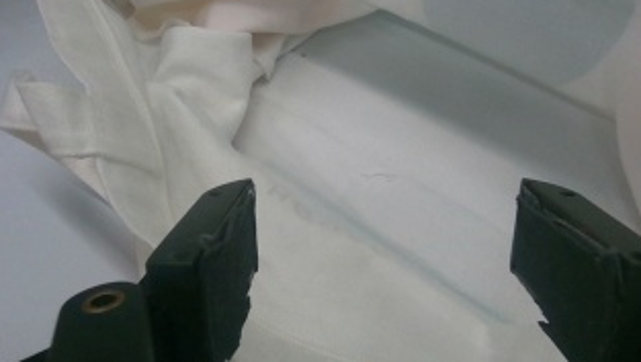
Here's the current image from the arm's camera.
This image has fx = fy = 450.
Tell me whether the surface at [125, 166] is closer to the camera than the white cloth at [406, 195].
yes
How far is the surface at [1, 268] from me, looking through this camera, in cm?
roughly 23.5 centimetres
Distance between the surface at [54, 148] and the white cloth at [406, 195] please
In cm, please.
roughly 13.9 centimetres
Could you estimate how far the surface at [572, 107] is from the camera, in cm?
roughly 21.1 centimetres
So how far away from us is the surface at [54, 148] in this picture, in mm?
roughly 148 millimetres
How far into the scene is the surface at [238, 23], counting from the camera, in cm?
roughly 23.8 centimetres
